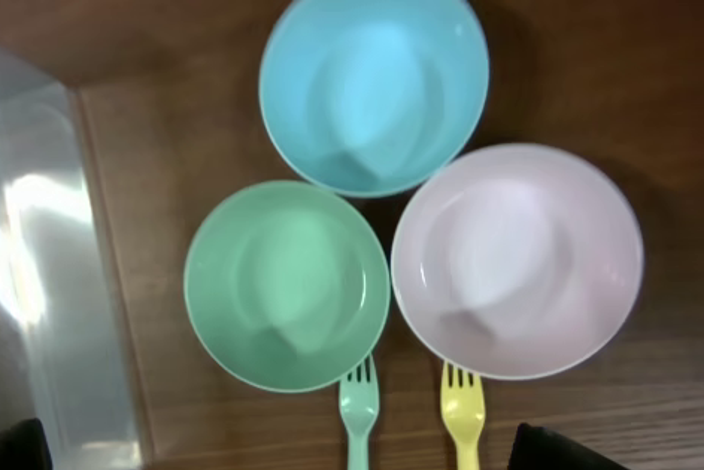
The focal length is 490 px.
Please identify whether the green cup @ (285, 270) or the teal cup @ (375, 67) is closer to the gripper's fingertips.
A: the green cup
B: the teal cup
A
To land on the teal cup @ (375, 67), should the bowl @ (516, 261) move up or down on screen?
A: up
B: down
A
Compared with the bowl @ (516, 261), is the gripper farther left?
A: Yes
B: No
A
